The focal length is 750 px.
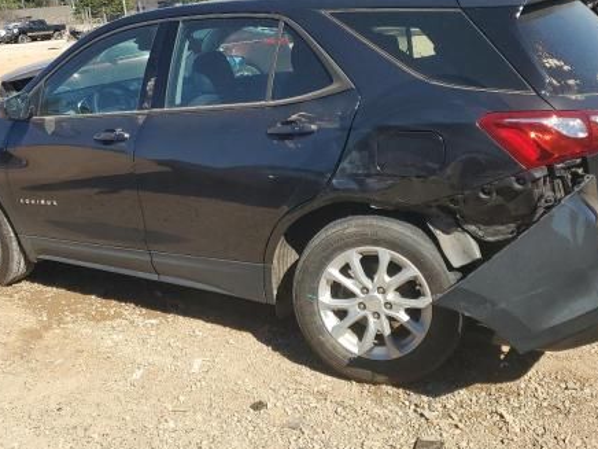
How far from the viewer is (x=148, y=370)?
3848 millimetres

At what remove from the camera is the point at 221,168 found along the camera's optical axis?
11.9 feet

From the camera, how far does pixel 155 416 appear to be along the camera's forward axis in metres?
3.44

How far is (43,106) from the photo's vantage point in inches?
177

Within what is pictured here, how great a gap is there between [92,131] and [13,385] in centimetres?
141

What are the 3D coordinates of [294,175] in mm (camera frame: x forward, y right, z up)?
(3419, -22, 226)

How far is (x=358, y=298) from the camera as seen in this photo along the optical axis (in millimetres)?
3421

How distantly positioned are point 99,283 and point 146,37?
1.82m

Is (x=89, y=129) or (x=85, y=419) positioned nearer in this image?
(x=85, y=419)

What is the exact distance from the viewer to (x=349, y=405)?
134 inches

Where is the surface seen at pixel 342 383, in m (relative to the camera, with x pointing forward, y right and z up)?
(3.58, 0.20, -0.75)

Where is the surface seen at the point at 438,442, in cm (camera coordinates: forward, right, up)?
(310, 56, -88)

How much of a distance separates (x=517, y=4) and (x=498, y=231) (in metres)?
0.95

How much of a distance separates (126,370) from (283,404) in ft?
2.98

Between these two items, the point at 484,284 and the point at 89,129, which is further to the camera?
the point at 89,129

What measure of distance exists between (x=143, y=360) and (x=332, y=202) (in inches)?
54.7

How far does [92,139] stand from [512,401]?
256cm

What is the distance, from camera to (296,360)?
3840mm

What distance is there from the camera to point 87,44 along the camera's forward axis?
4.36 meters

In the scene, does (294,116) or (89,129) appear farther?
(89,129)

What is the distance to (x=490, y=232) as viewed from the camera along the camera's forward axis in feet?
10.3
